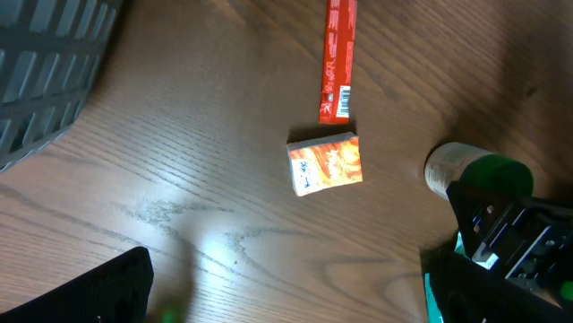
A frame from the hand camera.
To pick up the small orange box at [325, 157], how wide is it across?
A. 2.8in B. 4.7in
A
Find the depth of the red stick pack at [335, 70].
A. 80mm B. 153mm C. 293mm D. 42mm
C
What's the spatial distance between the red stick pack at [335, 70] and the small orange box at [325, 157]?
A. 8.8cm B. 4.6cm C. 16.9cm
A
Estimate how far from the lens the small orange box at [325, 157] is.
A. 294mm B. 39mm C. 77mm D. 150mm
A
